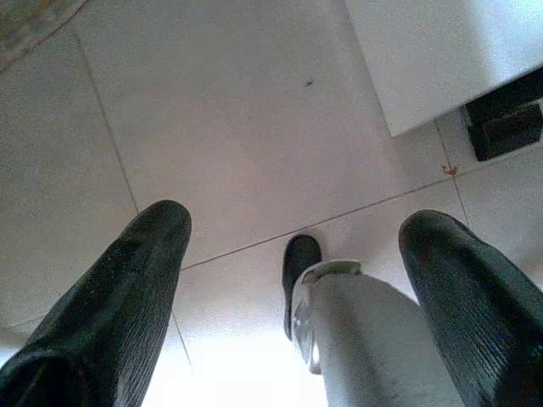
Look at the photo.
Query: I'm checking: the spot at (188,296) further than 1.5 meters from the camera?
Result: no
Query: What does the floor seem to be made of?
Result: It seems to be made of smooth ceramic or stone-like tiles.
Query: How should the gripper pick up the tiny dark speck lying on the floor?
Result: Lower the fingertips slowly until they are just above the floor, then close them gently around the speck.
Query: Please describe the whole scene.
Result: The camera looks down past two dark, ribbed gripper fingers. Below are a person's leg in a light grey trouser and a dark shoe, with a white flat-sided object at the upper right. A few small bits of debris lie about, and part of a light brownish item shows in the top left corner.
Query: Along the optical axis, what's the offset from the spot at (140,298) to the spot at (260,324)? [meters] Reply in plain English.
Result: With the spot at (140,298) set to zero depth, the spot at (260,324) sits at 0.57 meters.
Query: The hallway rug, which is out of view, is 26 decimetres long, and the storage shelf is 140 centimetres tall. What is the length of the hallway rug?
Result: The hallway rug is 26 decimetres long.
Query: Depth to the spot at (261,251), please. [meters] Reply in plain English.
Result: The spot at (261,251) sits 0.62 meters from the camera.
